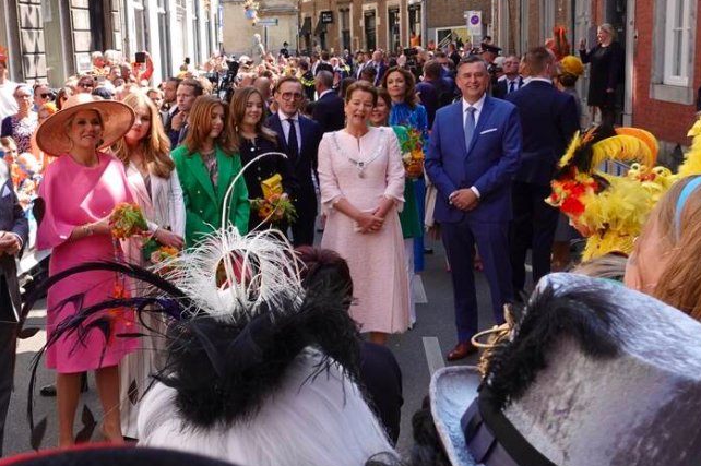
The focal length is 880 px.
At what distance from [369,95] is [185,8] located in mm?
23649

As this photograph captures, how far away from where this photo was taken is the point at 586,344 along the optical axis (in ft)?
3.58

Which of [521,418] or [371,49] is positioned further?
[371,49]

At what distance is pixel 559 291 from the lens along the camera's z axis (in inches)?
45.7

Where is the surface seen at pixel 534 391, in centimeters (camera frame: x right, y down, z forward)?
(23, 20, 113)

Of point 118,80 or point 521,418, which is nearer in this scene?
point 521,418

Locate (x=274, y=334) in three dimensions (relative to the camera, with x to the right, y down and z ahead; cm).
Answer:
(-14, 18, 156)

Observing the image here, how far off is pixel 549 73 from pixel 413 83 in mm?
1716

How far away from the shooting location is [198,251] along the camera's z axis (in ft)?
7.42

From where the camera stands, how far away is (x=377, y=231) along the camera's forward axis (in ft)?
19.1

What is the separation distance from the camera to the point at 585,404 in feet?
3.54

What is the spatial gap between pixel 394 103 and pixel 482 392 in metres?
7.41

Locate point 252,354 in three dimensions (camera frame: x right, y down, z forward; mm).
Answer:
(-167, 206, 1482)

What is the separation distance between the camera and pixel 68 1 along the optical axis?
50.6 feet

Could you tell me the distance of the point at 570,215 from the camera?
11.6 feet

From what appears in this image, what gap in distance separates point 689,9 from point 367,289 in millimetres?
8686

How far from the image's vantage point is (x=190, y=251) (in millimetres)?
2342

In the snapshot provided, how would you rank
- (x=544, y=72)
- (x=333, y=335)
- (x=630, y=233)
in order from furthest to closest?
1. (x=544, y=72)
2. (x=630, y=233)
3. (x=333, y=335)

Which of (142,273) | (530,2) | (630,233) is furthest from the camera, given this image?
(530,2)

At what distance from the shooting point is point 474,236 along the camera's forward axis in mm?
5894

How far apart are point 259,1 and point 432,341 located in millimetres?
59775

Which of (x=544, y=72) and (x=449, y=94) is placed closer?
(x=544, y=72)

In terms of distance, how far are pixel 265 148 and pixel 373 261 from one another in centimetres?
104
